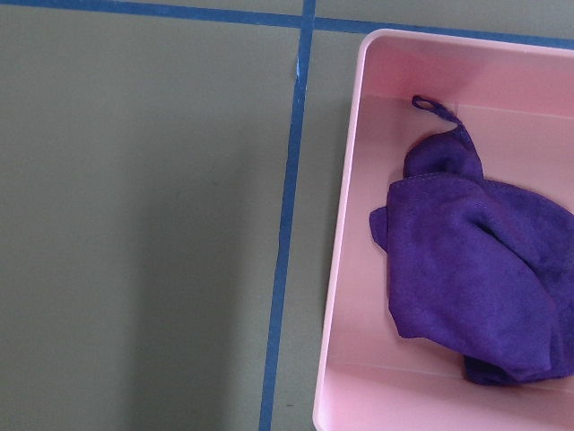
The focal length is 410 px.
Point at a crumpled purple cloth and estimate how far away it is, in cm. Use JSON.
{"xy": [475, 279], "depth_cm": 30.8}
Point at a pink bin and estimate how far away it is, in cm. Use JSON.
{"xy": [345, 270], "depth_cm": 34.8}
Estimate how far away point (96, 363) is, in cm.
36.2
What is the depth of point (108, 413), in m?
0.36
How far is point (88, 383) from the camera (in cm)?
36.2
